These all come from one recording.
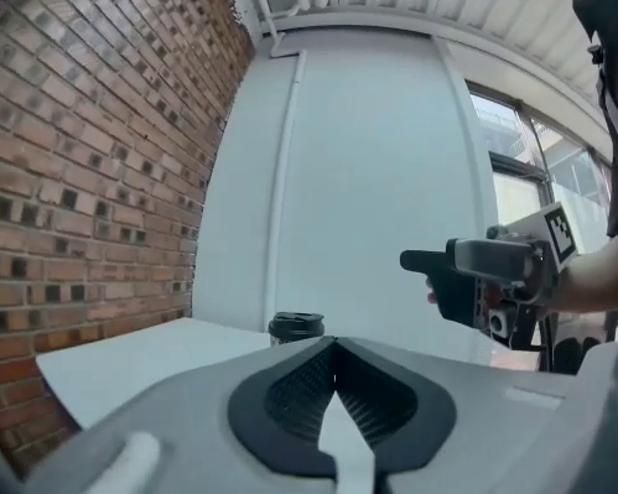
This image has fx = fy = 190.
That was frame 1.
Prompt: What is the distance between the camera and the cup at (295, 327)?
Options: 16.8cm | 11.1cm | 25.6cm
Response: 25.6cm

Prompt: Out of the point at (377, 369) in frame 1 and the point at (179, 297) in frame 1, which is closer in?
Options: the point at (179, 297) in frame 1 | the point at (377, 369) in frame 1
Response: the point at (377, 369) in frame 1

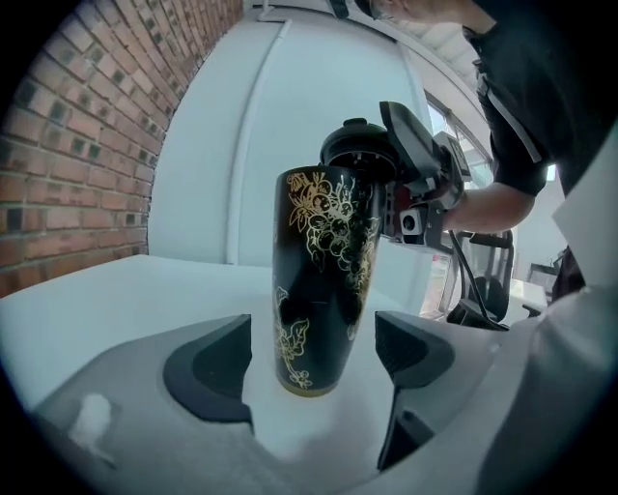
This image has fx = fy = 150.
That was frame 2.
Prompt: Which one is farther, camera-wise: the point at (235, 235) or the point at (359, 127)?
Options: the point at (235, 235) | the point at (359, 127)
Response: the point at (235, 235)

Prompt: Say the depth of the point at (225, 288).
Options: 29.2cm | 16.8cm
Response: 29.2cm

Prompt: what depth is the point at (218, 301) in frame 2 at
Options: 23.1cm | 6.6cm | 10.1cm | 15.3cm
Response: 23.1cm

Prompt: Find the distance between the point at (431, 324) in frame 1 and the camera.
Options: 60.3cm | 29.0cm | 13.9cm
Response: 60.3cm

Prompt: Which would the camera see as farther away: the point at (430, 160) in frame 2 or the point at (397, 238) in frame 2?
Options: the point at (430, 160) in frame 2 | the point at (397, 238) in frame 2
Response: the point at (397, 238) in frame 2

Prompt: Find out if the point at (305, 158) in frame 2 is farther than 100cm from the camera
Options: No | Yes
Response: No

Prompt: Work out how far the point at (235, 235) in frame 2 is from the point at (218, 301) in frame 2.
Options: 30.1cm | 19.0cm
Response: 30.1cm

